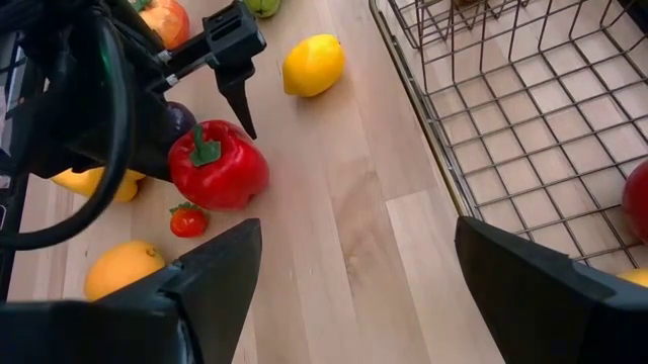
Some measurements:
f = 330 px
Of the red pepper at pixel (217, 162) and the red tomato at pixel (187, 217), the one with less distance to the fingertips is the red pepper.
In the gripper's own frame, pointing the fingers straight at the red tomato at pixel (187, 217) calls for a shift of 14.4 cm to the left and 9.0 cm down.
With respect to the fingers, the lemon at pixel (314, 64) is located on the left.
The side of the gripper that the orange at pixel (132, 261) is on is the left.
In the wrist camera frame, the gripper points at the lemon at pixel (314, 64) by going up.
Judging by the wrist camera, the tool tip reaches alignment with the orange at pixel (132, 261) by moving down.
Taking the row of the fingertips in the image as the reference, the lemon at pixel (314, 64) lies above it.
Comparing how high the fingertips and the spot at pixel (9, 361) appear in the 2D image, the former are higher.
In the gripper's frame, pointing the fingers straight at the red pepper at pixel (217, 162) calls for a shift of 10.1 cm to the left and 2.5 cm down.
